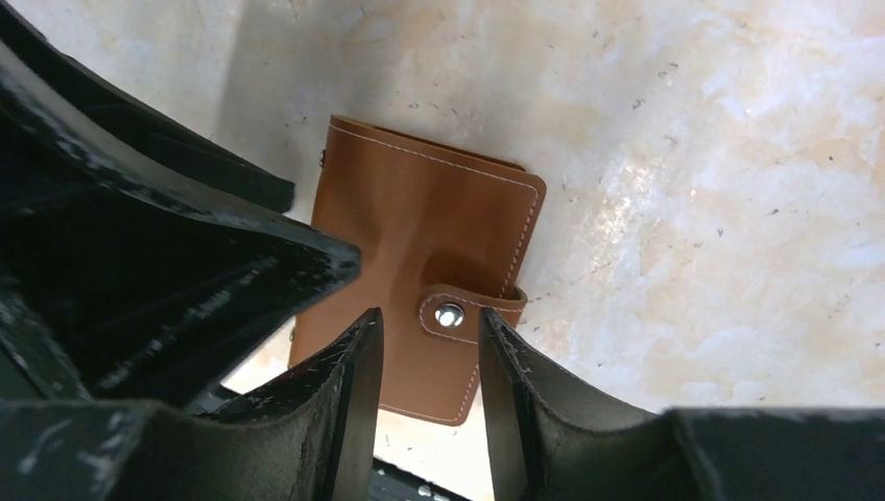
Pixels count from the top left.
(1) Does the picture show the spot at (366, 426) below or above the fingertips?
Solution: below
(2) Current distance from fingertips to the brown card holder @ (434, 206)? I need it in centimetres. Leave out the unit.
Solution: 3.7
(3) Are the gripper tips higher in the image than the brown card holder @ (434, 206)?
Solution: no
